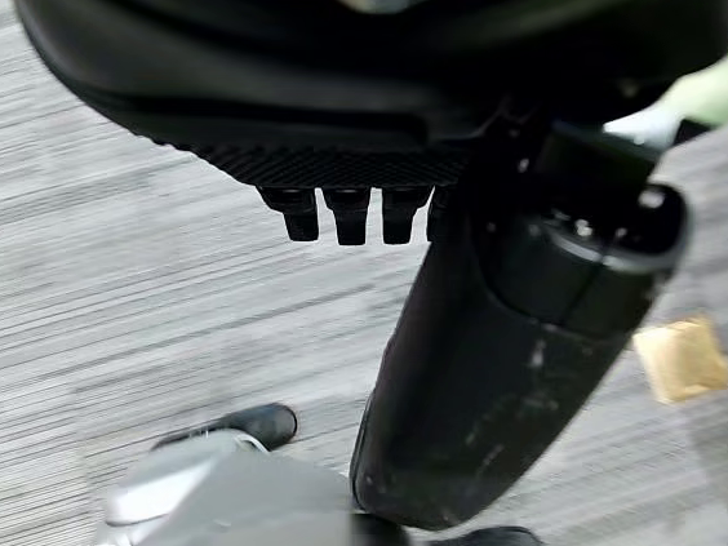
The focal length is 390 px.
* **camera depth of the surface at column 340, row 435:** 56.1 centimeters
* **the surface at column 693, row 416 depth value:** 55.9 centimeters
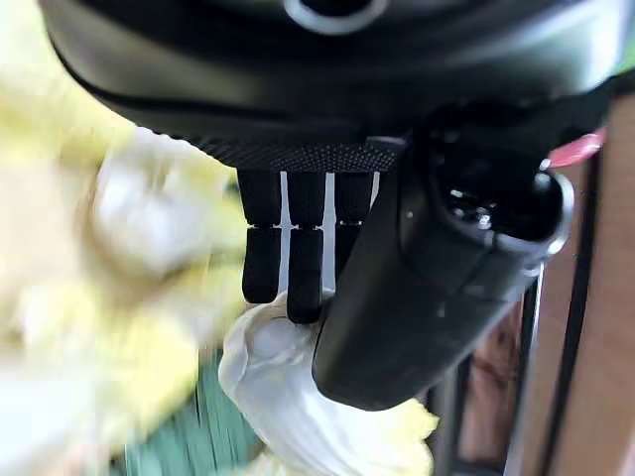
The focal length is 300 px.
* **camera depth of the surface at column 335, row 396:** 9.8 centimeters
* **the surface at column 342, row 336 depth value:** 7.9 centimeters
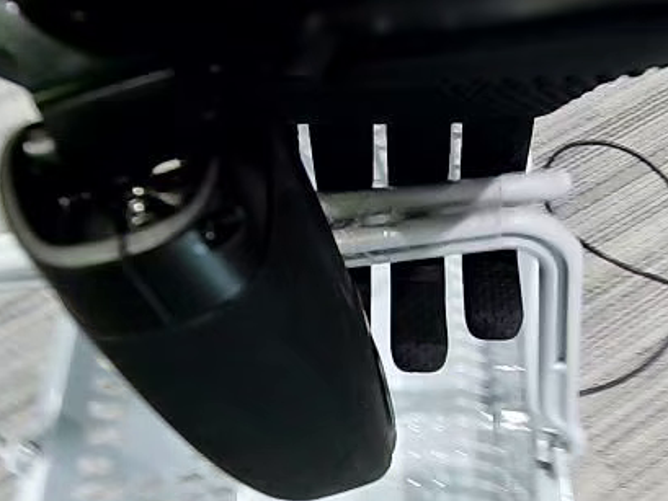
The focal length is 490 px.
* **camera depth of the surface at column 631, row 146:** 72.0 centimeters
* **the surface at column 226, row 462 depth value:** 8.0 centimeters
